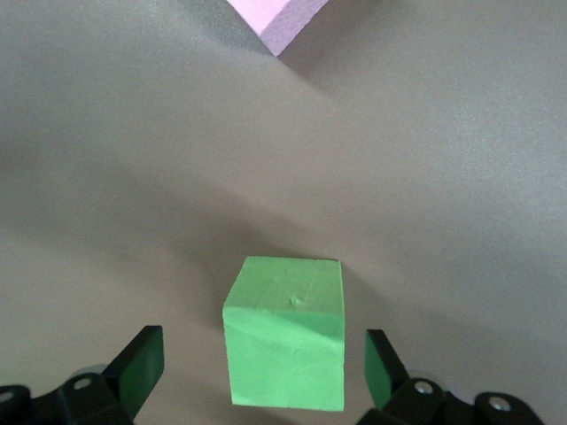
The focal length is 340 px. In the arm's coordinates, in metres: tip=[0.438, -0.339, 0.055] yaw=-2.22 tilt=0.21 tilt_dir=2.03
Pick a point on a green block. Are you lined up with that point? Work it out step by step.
Green block: at (285, 336)
Spot straight below the gripper: (266, 340)
Error right in the picture ~ 0.010 m
Error up in the picture ~ 0.002 m
Picture right, in the arm's axes = (cos(yaw), sin(yaw)) = (cos(-2.22), sin(-2.22)) = (-0.605, -0.797)
Picture up, in the arm's axes = (-sin(yaw), cos(yaw)) = (0.797, -0.605)
Move = error right * picture right + error up * picture up = 0.010 * (-0.605, -0.797) + 0.002 * (0.797, -0.605) = (-0.004, -0.009) m
New position = tip + move = (0.438, -0.339) + (-0.004, -0.009) = (0.434, -0.348) m
Length of the move = sqrt((-0.004)**2 + (-0.009)**2) = 0.010 m
Lined up (within 0.02 m)? 0.010 < 0.02, so yes
